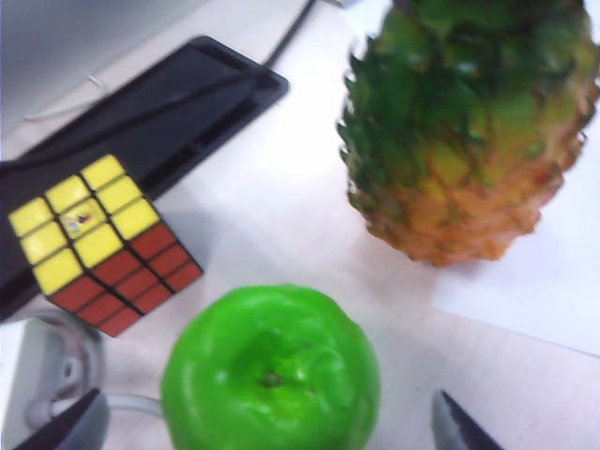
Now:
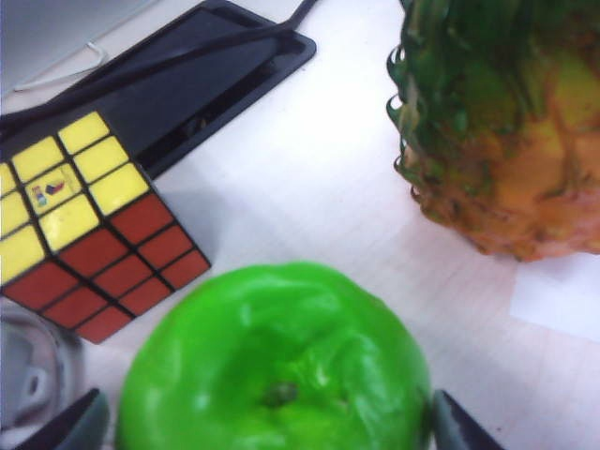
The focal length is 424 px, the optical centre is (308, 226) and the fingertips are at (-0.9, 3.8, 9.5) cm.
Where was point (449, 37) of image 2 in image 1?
[369, 123]
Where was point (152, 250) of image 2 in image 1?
[159, 264]
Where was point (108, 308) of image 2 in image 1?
[124, 309]
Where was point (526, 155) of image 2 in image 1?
[423, 199]
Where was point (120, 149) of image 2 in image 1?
[134, 187]
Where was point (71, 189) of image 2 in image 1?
[97, 219]
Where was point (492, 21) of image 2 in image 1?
[394, 118]
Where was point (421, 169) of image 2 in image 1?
[361, 201]
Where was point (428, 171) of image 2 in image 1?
[366, 203]
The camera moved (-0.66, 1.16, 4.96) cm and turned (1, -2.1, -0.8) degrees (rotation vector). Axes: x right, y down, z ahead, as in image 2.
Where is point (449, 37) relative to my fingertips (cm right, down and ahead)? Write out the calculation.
Same point in image 1: (369, 123)
Lens distortion: small
With the camera's turn undone = (369, 123) rotated by (-1, 2.1, 0.8) degrees = (386, 131)
Shift in y = 131 - 37 = 94 px
Pixels from centre = 131 - 226 = -95 px
Depth = (focal length × move down - pixels from centre × move ahead) / shift = (424 × 1.16 - (-95) × 4.96) / 94 = (491.84 - (-471.2)) / 94 = 963.04 / 94 = 10.2 cm
Right of the camera = (x - centre x) × depth / focal length = (449 - 308) × 10.2 / 424 = 3.4 cm
Down from the camera = (y - centre y) × depth / focal length = (37 - 226) × 10.2 / 424 = -4.5 cm
Offset = (right, down, depth) - fingertips = (3.4, -4.5, 10.2) - (-0.9, 3.8, 9.5) = (4.3, -8.3, 0.7) cm
Between the fingers? no
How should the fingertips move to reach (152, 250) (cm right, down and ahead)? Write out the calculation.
Same point in image 1: (159, 264)
Lens distortion: small
With the camera's turn undone = (159, 264) rotated by (-1, 2.1, 0.8) degrees = (175, 269)
Shift in x = 175 - 152 = 23 px
Pixels from centre = 175 - 308 = -133 px
Depth = (focal length × move right - pixels from centre × move ahead) / shift = (424 × (-0.66) - (-133) × 4.96) / 23 = (-279.84 - (-659.68)) / 23 = 379.84 / 23 = 16.5 cm
Right of the camera = (x - centre x) × depth / focal length = (152 - 308) × 16.5 / 424 = -6.1 cm
Down from the camera = (y - centre y) × depth / focal length = (250 - 226) × 16.5 / 424 = 0.9 cm
Offset = (right, down, depth) - fingertips = (-6.1, 0.9, 16.5) - (-0.9, 3.8, 9.5) = (-5.2, -2.9, 7.0) cm
Between the fingers? no
